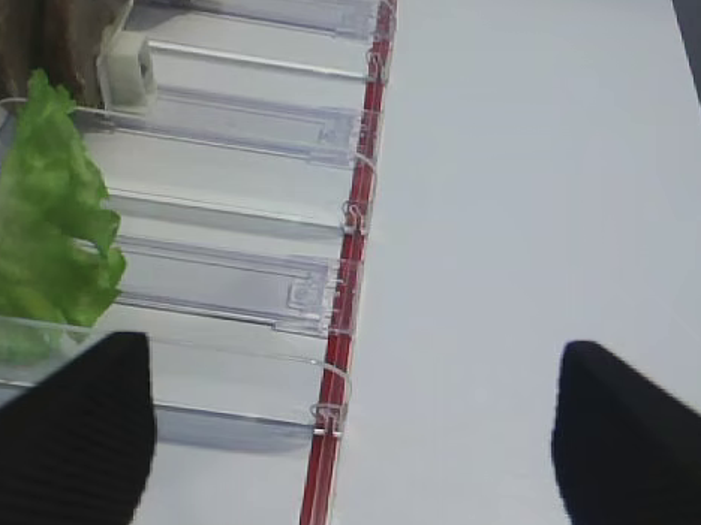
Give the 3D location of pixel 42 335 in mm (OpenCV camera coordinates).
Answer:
(-121, 29, 293)

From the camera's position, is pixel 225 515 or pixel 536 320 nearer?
pixel 225 515

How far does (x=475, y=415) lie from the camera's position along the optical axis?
318mm

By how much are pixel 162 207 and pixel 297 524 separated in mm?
167

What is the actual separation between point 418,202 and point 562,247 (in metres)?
0.077

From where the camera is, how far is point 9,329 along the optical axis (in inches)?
11.57

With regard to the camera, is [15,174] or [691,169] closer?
[15,174]

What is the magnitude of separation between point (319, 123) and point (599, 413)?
32.5cm

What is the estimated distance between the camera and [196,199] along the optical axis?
37.0 cm

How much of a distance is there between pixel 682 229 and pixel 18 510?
380 mm

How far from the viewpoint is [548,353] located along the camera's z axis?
13.34 inches

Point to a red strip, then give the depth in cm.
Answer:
(339, 382), 32.0 cm

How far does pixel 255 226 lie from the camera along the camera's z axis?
363 millimetres

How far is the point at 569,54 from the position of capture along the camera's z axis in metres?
0.467

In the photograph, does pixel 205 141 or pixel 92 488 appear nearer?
pixel 92 488

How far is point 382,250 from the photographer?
36.3 cm

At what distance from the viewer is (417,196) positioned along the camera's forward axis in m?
0.386

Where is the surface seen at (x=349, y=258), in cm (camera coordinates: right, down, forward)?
(0.0, -0.2, 35.8)
